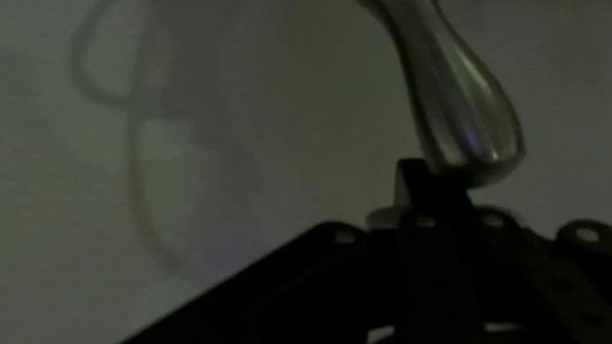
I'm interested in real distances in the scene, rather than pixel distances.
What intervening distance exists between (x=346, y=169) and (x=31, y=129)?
0.486 ft

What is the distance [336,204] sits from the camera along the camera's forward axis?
0.938 feet

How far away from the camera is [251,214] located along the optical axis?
281mm

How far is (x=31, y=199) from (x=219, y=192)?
0.276 ft

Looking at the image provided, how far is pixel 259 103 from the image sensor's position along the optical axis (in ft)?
0.93

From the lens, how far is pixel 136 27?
279 mm

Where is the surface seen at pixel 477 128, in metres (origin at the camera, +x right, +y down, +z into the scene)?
(0.042, -0.011, 0.140)

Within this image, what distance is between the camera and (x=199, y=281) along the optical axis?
0.28 metres

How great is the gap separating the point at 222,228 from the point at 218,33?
3.75 inches

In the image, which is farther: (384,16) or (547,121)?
(547,121)

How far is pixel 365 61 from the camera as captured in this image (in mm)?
291

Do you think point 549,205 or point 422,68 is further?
point 549,205

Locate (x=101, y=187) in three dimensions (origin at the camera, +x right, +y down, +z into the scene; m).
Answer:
(-0.095, 0.007, 0.273)

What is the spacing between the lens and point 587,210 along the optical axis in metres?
0.30

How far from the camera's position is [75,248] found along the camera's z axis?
270 millimetres

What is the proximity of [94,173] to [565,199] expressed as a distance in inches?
9.28

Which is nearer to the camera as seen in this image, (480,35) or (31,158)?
(31,158)

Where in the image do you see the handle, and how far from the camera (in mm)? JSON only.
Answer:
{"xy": [418, 27], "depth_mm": 148}
